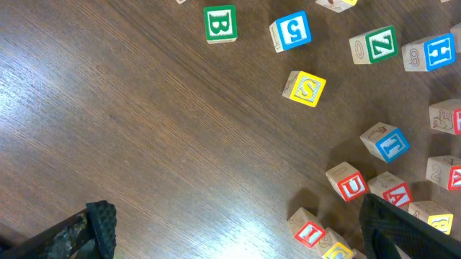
Is the yellow block near (310, 85) closer to the left or right edge of the photo?
Answer:
Right.
Suppose the image is rotated 180 degrees. Which of the red-lettered cube near (344, 177) or the yellow block near (310, 85) would end up nearer the top edge?
Answer:
The red-lettered cube.
